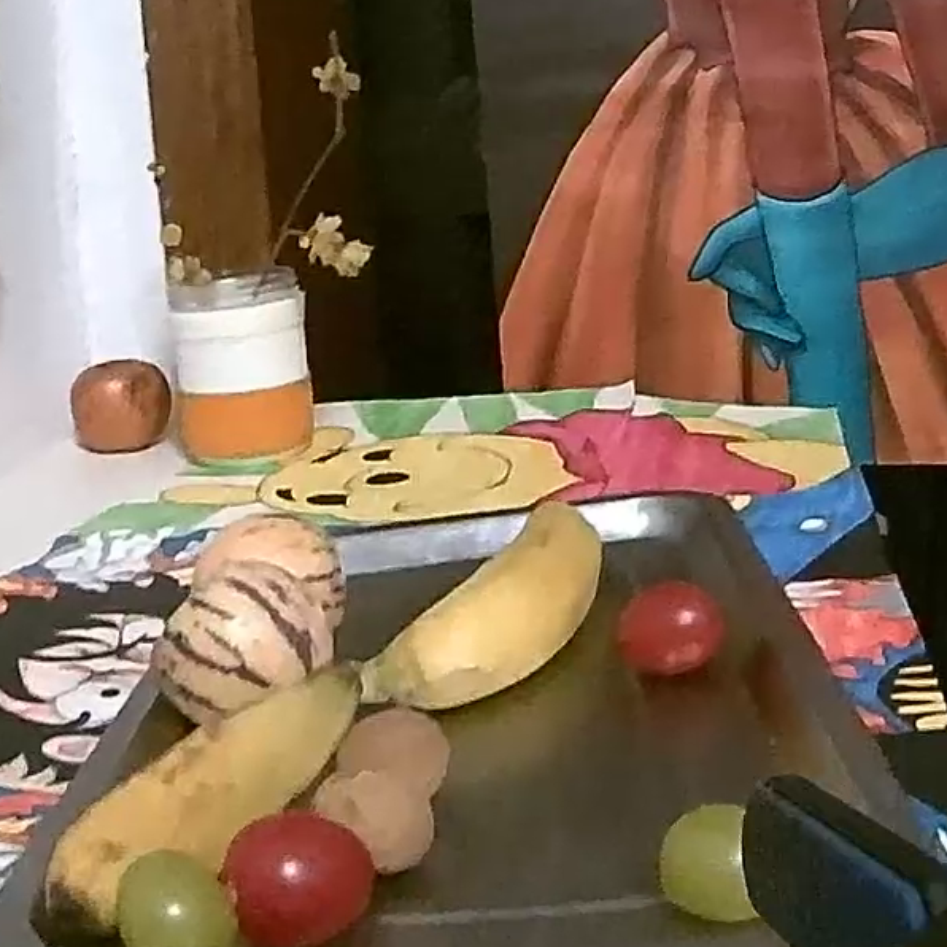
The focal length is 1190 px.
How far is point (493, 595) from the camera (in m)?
0.362
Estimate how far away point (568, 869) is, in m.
0.260
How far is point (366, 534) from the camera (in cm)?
48.9
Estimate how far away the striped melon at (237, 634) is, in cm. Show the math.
Actual size ≈ 4.9 cm
Endpoints: (160, 672), (312, 598)
Apparent size = √((312 - 160)² + (672 - 598)²) = 169 px
Distance = focal length × actual size / apparent size = 1190 × 4.9 / 169 = 34.5 cm
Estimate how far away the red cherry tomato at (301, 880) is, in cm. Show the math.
Actual size ≈ 3.0 cm
Endpoints: (235, 903), (370, 857)
Apparent size = √((370 - 235)² + (903 - 857)²) = 143 px
Distance = focal length × actual size / apparent size = 1190 × 3.0 / 143 = 25.0 cm
